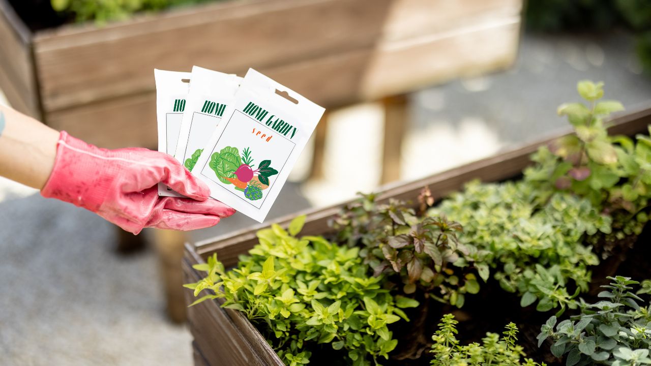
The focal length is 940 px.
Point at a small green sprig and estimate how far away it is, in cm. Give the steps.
Pixel: (476, 350)
Opposite edges: (434, 342), (544, 363)
Span in pixels = √((544 - 434)² + (363 - 342)²) = 112 px
Real span ≈ 12.0 cm
Depth = focal length × real span / span in pixels = 940 × 12.0 / 112 = 100.7 cm
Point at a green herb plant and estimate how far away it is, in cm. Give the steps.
Pixel: (308, 296)
Opposite edges: (197, 265), (406, 319)
Span in pixels = √((406 - 197)² + (319 - 265)²) = 216 px
Real span ≈ 24.8 cm
Depth = focal length × real span / span in pixels = 940 × 24.8 / 216 = 107.9 cm
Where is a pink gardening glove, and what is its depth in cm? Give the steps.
Pixel: (130, 187)
Opposite edges: (54, 165), (232, 213)
Span in pixels = √((232 - 54)² + (213 - 165)²) = 184 px
Real span ≈ 20.4 cm
Depth = focal length × real span / span in pixels = 940 × 20.4 / 184 = 104.2 cm
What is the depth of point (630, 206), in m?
1.202
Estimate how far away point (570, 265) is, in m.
1.136
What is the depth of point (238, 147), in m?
1.092
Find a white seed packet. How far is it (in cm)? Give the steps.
Pixel: (256, 145)
Opposite edges: (228, 204), (285, 87)
Span in pixels = √((285 - 228)² + (204 - 87)²) = 130 px
Real span ≈ 15.2 cm
Depth = focal length × real span / span in pixels = 940 × 15.2 / 130 = 109.9 cm
